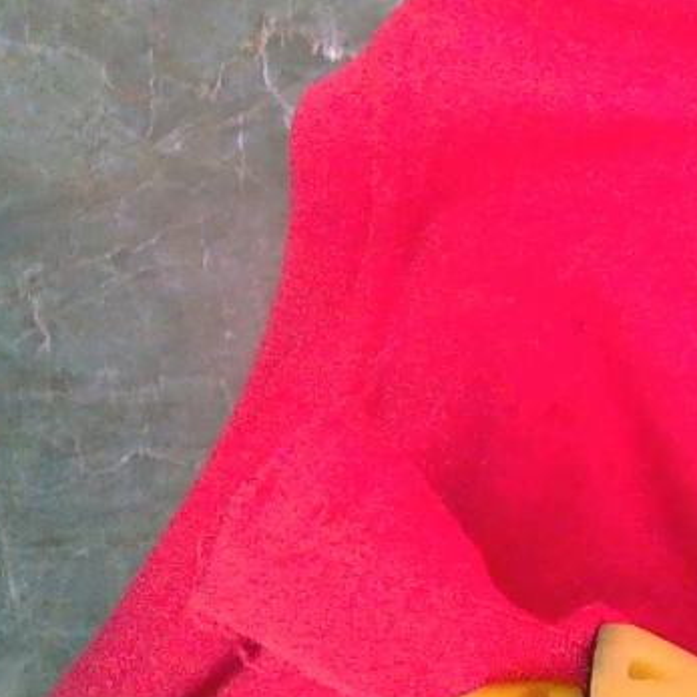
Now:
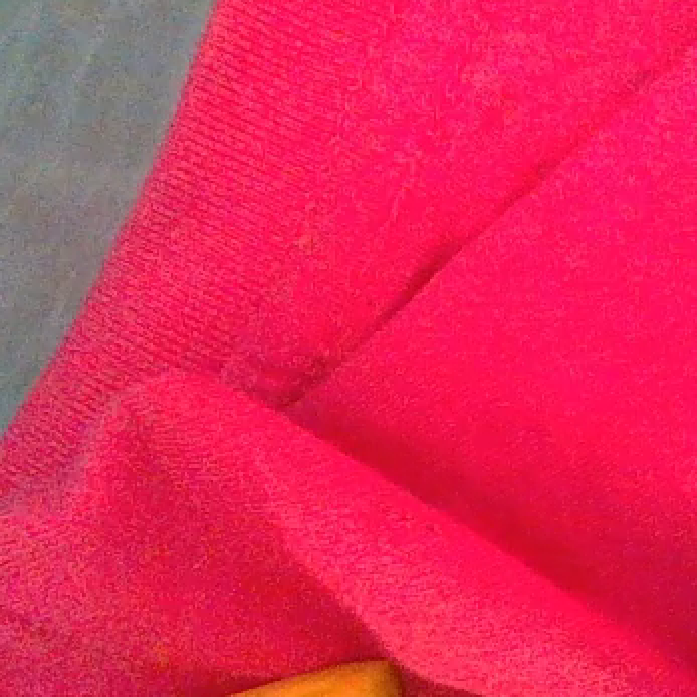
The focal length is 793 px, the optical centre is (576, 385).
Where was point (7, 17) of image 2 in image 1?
[31, 570]
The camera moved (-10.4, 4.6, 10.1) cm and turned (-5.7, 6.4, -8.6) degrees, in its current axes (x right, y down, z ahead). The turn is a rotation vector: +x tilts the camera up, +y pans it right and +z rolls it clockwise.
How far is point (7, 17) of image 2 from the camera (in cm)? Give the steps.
In image 1: (31, 570)
Lens distortion: too large to triangulate
Estimated depth ≈ 8.8 cm
